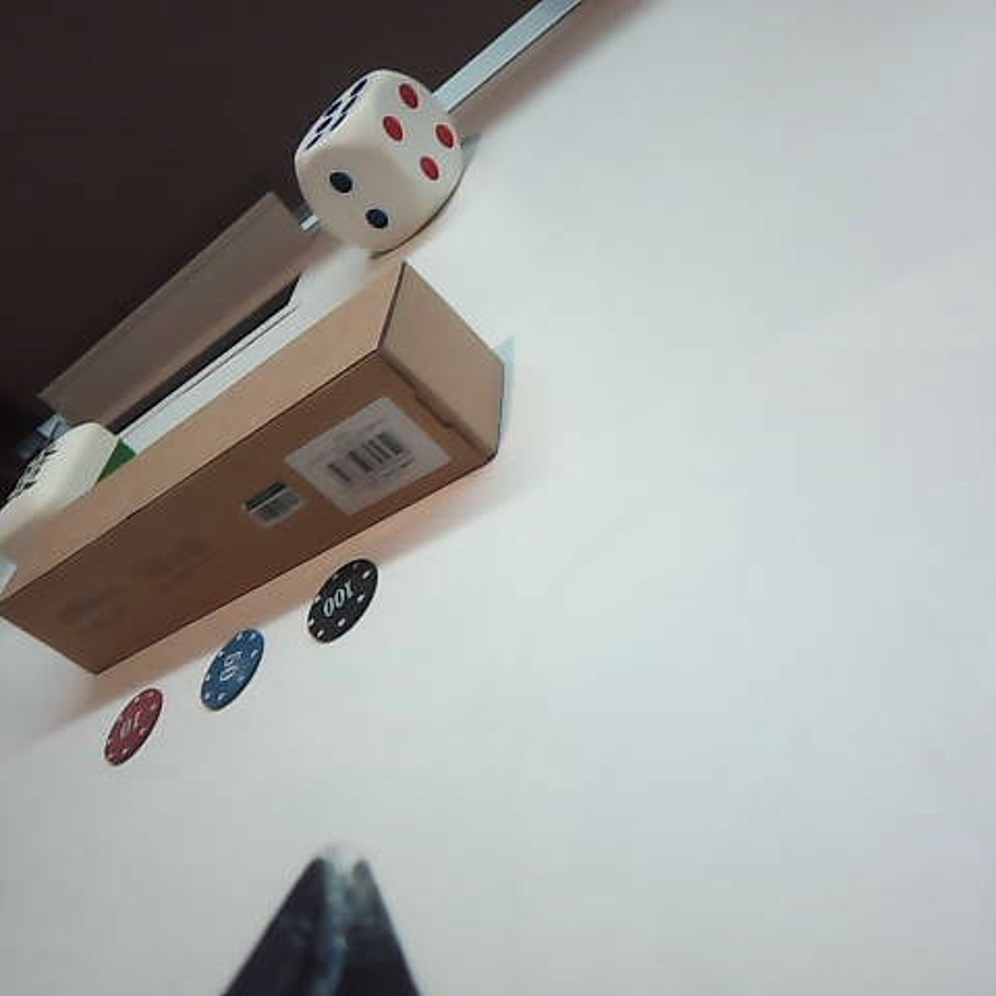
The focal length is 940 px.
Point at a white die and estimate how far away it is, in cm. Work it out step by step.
Pixel: (378, 160)
Opposite edges: (319, 224), (441, 102)
Span in pixels = sqrt((441 - 319)^2 + (224 - 102)^2) = 173 px
True span: about 11.1 cm
Depth = focal length * true span / span in pixels = 940 * 11.1 / 173 = 60.3 cm
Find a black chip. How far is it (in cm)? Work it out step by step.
Pixel: (343, 600)
Opposite edges: (313, 639), (370, 563)
Span in pixels = sqrt((370 - 313)^2 + (639 - 563)^2) = 95 px
True span: about 3.9 cm
Depth = focal length * true span / span in pixels = 940 * 3.9 / 95 = 38.6 cm
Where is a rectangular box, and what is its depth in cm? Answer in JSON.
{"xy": [252, 478], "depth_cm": 40.2}
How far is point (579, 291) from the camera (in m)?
0.41
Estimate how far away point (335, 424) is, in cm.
37.3
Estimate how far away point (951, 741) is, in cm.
18.5
